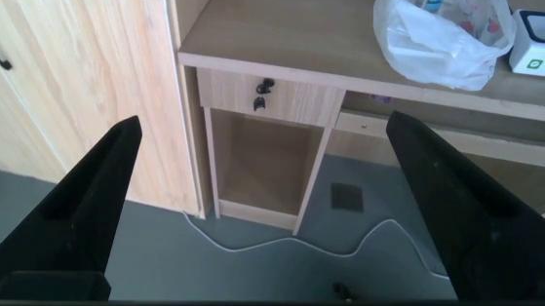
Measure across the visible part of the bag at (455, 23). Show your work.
True span ≈ 23.4 cm
Opposite edges: (373, 23), (515, 23)
Apparent span = 515 - 373 = 142 px
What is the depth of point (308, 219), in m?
1.07
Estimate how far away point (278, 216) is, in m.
0.99
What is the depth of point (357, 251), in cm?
100.9
